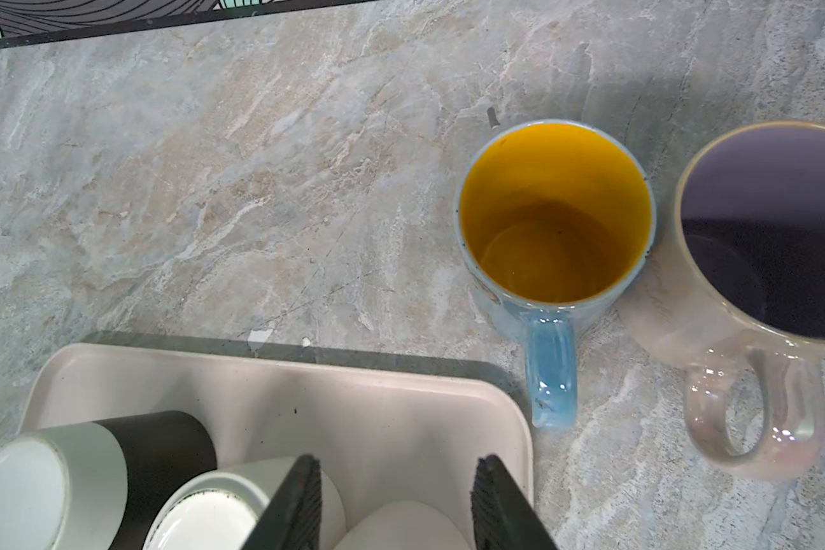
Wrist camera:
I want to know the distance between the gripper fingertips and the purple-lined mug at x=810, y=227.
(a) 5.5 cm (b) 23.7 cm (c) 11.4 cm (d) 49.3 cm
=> b
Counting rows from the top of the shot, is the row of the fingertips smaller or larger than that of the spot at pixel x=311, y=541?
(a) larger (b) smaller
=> b
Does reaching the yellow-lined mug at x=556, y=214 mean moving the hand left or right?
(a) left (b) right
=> b
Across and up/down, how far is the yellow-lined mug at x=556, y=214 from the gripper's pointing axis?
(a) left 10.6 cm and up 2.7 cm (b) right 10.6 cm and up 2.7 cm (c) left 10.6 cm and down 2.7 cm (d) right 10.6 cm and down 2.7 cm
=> d
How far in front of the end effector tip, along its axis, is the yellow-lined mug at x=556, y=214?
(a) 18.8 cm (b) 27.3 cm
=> a
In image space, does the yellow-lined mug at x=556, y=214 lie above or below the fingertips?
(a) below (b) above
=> b
